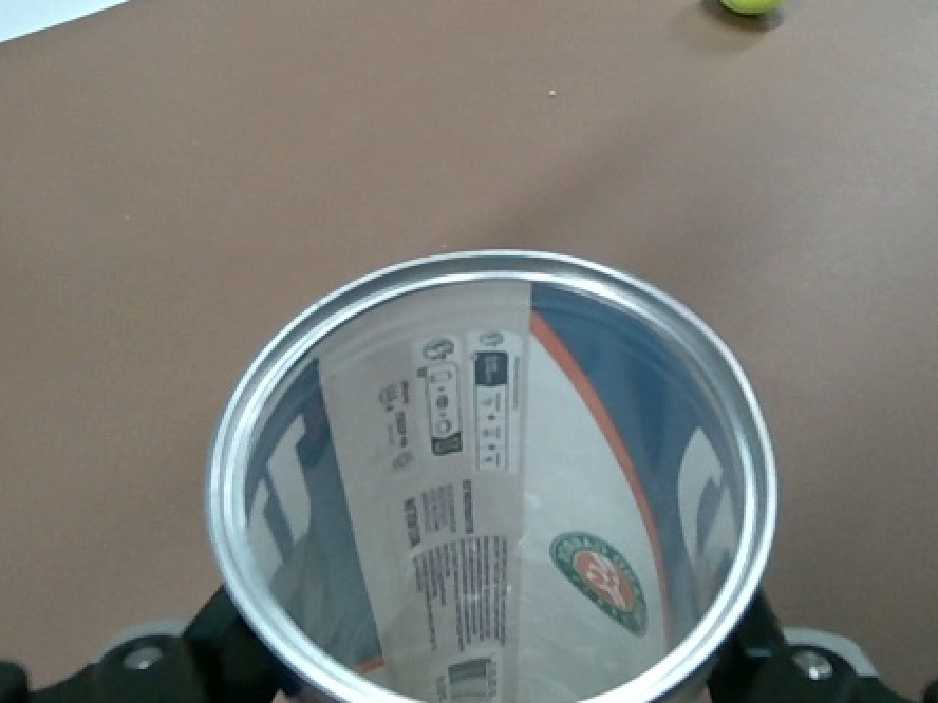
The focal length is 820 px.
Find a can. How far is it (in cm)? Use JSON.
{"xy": [493, 478], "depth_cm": 16.6}
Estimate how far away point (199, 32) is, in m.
0.54
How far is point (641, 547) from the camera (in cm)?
16.2
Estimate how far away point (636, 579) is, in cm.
16.6
